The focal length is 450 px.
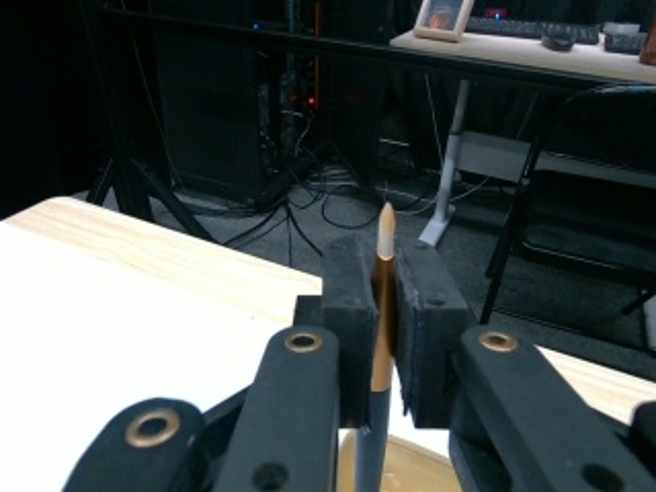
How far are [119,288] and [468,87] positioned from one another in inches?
51.14

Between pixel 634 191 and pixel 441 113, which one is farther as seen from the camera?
pixel 441 113

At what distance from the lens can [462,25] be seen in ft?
3.471

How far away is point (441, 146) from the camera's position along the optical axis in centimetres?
173.3

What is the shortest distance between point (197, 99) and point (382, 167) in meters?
0.970

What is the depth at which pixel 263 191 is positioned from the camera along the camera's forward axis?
1711mm

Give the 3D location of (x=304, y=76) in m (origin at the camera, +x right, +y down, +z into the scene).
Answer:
(-0.100, -0.737, 1.938)

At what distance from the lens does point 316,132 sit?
204.9cm

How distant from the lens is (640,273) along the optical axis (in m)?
0.878

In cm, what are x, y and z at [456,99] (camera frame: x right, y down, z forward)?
(46.5, -53.0, 159.6)

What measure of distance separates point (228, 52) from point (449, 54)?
75.9 centimetres

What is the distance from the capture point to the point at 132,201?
5.210ft

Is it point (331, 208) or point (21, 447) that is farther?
point (331, 208)

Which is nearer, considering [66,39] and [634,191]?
[634,191]

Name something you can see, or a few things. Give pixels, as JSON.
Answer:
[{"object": "pencil", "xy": [380, 298]}]

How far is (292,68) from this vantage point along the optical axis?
190.3 centimetres

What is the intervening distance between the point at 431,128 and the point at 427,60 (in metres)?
0.972

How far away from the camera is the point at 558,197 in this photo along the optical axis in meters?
1.062
